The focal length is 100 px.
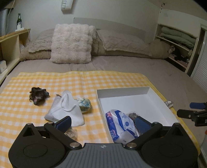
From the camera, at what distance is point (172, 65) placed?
1.16 m

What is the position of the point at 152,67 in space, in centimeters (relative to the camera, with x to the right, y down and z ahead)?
(52.5, -29.0, 91.5)

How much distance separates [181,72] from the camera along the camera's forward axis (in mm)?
996

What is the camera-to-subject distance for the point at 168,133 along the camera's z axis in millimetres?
67

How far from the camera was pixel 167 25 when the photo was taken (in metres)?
1.01

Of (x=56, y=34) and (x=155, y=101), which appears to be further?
(x=56, y=34)

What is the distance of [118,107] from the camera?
1.383 ft

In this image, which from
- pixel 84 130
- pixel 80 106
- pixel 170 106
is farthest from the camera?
pixel 170 106

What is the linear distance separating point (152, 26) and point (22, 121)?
1.96 meters

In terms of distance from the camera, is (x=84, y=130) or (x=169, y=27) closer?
(x=84, y=130)

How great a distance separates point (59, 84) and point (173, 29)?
176.1cm

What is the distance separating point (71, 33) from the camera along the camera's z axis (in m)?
0.63

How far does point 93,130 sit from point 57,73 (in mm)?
458

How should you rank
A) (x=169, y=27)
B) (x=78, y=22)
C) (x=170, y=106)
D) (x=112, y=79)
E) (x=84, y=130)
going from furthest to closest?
(x=169, y=27)
(x=78, y=22)
(x=112, y=79)
(x=170, y=106)
(x=84, y=130)

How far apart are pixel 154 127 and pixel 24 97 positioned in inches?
20.40

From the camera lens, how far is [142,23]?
44.68 inches

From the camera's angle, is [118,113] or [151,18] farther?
[151,18]

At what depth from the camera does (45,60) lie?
0.72 metres

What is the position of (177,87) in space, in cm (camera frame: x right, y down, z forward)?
(66.8, -6.3, 67.7)

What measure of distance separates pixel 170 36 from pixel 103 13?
3.621 feet

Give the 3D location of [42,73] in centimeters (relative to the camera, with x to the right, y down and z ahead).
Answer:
(-41.1, -14.2, 54.4)

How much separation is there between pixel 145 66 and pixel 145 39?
0.86 metres

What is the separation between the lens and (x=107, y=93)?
452 mm
